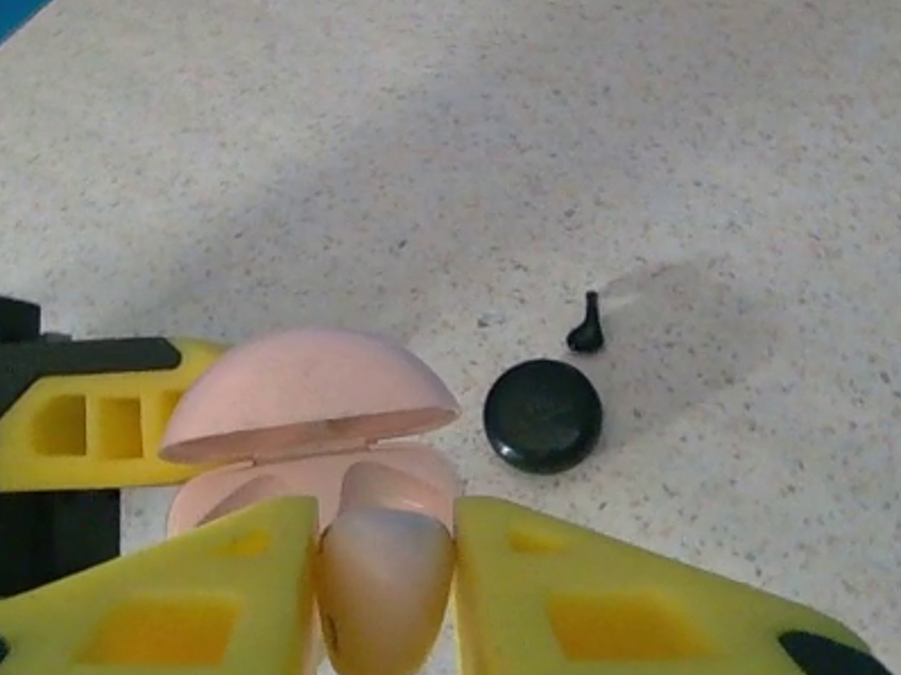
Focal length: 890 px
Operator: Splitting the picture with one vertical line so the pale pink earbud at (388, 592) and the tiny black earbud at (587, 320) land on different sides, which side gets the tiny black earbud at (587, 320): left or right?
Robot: right
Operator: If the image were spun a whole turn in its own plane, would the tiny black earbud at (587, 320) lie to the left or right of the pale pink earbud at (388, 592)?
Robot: right
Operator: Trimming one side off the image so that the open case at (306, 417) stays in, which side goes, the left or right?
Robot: right
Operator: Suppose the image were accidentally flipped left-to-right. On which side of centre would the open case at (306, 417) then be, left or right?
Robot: right
